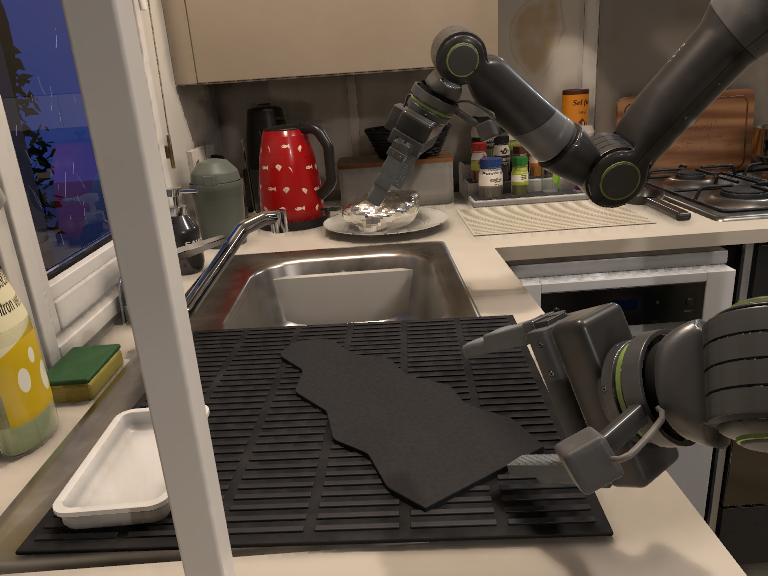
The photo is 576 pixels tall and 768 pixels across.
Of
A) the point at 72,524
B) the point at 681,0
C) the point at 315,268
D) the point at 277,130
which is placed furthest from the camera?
the point at 681,0

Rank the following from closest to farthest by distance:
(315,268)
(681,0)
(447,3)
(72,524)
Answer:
(72,524) → (315,268) → (447,3) → (681,0)

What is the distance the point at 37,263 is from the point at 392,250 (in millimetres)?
652

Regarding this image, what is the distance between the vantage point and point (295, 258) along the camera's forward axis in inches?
48.06

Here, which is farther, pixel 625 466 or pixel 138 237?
pixel 625 466

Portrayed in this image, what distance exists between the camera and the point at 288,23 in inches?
51.24

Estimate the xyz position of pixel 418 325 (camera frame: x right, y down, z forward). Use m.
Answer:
(0.047, 0.051, 0.830)

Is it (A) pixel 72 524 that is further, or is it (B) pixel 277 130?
(B) pixel 277 130

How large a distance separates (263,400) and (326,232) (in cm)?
79.8

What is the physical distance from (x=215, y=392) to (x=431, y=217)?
33.07 inches

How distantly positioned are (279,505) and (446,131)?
4.236 feet

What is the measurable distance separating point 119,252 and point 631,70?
5.662ft

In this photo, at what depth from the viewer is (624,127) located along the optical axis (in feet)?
2.930

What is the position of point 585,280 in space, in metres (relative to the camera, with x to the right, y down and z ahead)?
(0.398, -0.015, 1.210)

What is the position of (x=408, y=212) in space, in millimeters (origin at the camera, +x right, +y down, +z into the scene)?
(54, -165, 1340)

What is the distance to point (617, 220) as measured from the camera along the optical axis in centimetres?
132.9

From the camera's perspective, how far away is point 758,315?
30.3cm

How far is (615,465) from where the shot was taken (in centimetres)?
31.0

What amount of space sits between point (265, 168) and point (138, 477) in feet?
3.277

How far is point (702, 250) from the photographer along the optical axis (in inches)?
48.79

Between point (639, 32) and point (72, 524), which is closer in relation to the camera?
point (72, 524)

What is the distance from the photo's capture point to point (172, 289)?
0.292 metres

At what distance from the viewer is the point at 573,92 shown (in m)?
1.637
